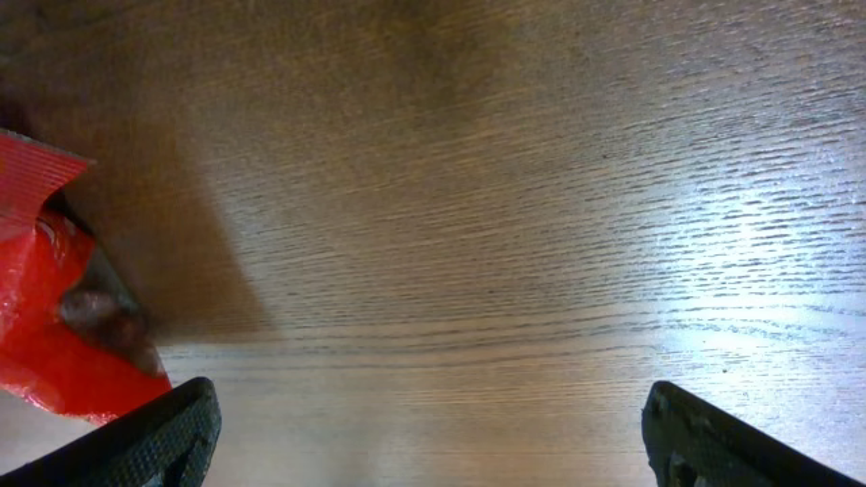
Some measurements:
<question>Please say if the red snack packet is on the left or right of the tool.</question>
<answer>With respect to the fingers, the red snack packet is located on the left.</answer>
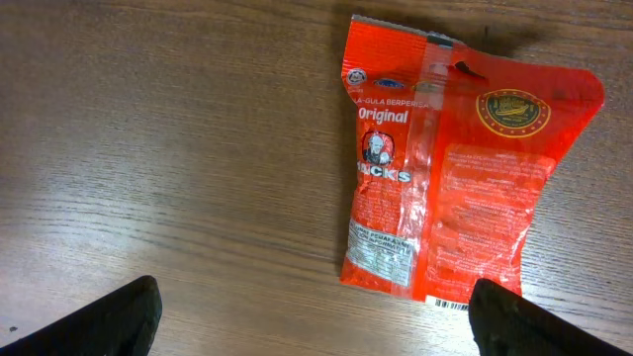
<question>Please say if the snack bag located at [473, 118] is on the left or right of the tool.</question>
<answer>With respect to the fingers, the snack bag is located on the right.</answer>
